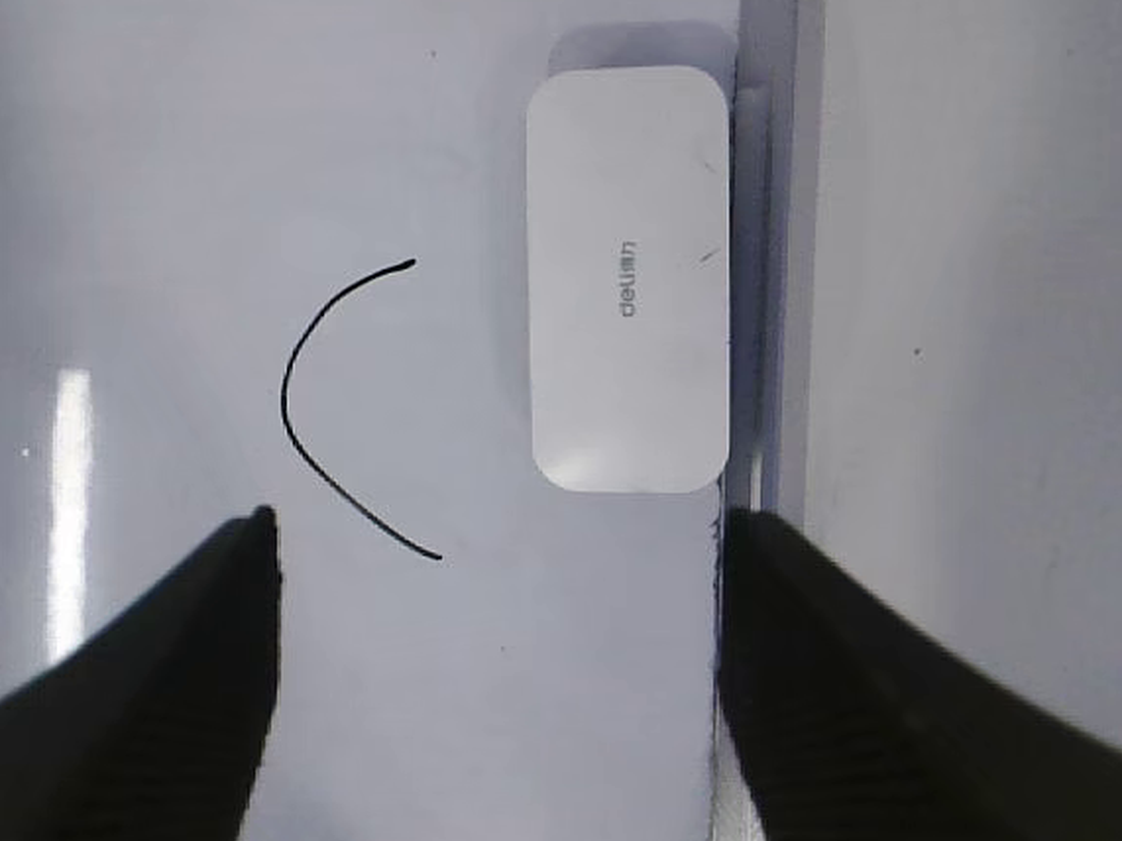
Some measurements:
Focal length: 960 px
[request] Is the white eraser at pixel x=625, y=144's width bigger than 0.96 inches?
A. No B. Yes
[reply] B
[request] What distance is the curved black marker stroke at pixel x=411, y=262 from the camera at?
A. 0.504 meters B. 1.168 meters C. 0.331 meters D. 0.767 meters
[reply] C
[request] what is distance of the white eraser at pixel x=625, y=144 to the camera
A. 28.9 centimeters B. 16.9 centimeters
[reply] A
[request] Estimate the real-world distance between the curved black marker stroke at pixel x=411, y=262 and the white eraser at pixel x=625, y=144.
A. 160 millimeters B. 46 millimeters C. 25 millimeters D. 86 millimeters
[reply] D
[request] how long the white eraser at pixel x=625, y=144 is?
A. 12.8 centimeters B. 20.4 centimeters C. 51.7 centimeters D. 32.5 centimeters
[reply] A
